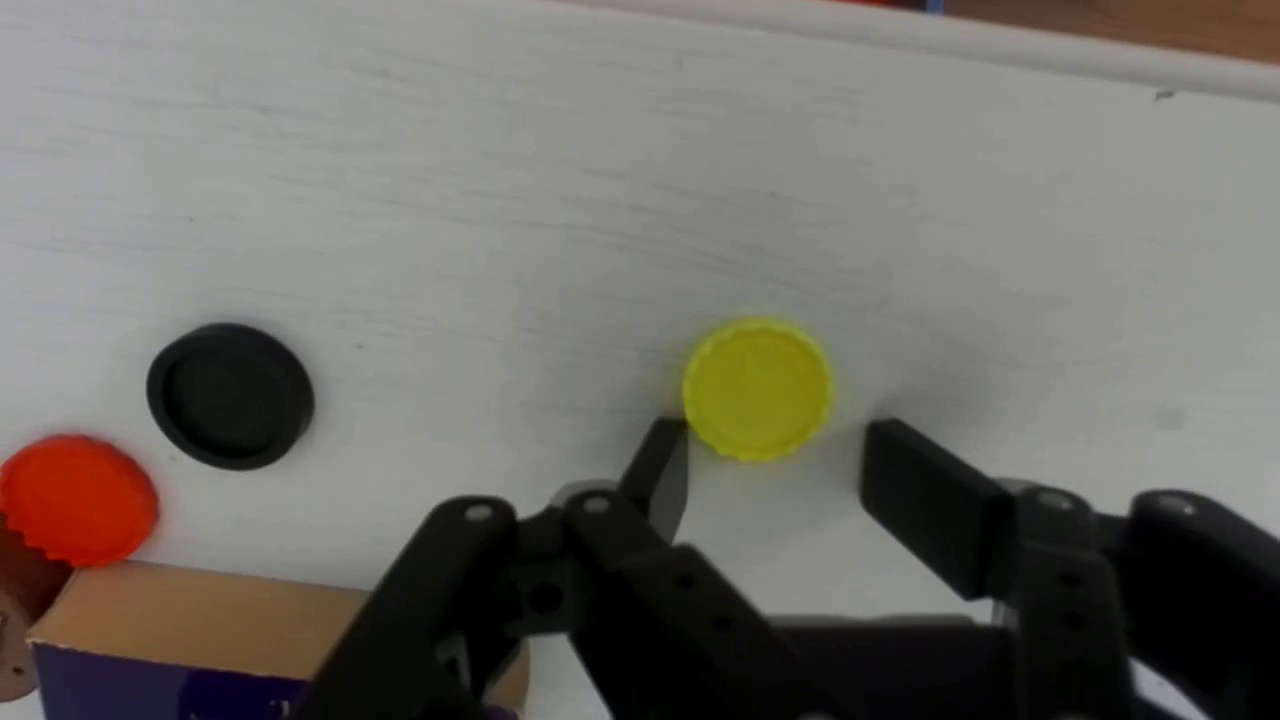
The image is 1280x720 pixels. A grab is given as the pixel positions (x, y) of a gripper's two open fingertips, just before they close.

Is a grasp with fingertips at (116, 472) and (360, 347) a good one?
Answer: No

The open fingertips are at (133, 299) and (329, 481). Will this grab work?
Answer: Yes

